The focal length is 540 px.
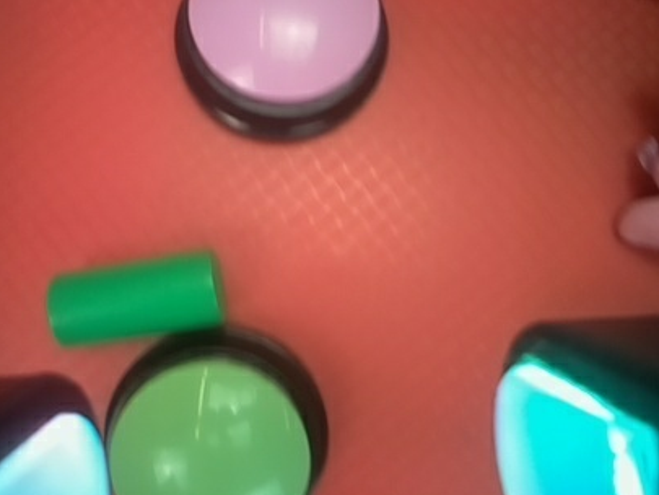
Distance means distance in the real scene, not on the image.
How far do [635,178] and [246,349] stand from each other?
18.6cm

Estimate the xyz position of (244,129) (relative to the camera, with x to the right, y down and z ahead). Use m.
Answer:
(-0.033, -0.047, 0.210)

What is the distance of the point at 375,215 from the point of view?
0.23 m

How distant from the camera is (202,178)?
0.716 ft

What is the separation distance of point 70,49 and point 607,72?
23.7cm

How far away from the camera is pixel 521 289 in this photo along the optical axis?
0.762ft

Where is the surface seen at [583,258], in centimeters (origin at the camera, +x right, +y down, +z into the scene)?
(11.1, 0.5, 23.6)

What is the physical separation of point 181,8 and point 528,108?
152mm

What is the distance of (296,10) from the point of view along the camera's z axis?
18.9 cm

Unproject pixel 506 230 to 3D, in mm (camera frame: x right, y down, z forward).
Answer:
(76, -7, 232)

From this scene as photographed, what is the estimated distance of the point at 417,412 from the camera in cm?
22.6

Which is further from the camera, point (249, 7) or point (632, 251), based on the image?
point (632, 251)

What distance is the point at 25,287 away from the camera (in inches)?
8.29

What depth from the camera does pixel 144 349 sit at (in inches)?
8.44

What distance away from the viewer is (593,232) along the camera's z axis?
0.24 m

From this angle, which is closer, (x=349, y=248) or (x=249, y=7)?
(x=249, y=7)

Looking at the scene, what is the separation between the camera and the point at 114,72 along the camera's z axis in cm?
21.6

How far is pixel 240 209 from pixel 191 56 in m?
0.06

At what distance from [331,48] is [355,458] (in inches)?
6.36

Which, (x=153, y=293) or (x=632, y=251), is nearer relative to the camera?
(x=153, y=293)

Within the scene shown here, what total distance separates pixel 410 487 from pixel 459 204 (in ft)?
0.39
